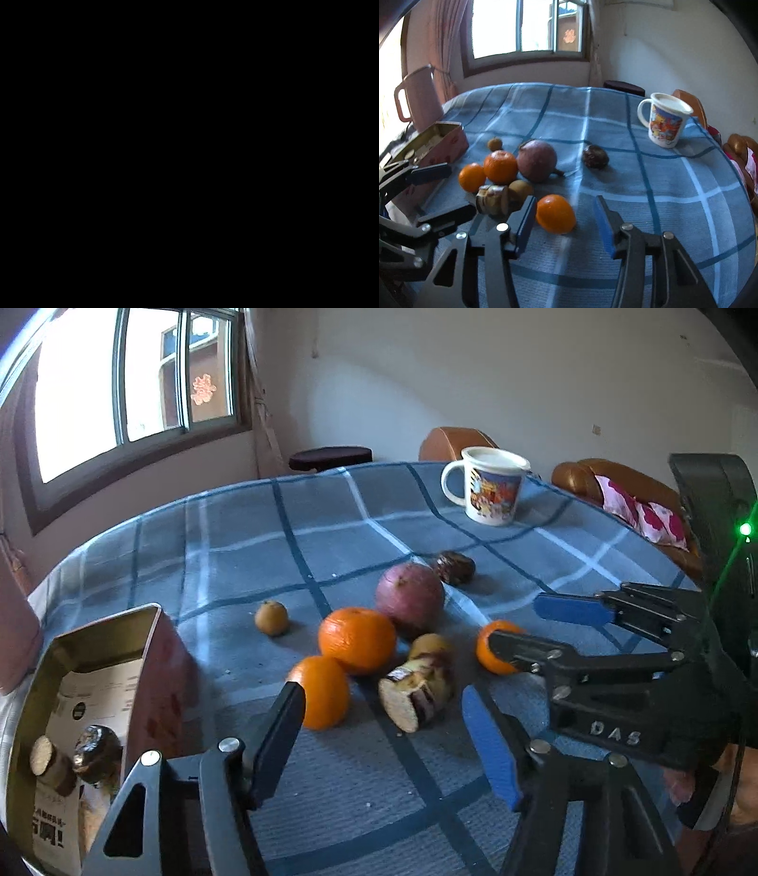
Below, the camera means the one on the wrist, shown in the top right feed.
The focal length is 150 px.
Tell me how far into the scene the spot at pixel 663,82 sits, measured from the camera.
About 157.4 centimeters.
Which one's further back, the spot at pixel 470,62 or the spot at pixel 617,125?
The spot at pixel 470,62.
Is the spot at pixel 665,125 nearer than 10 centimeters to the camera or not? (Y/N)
N.
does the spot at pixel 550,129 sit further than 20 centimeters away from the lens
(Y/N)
Y.
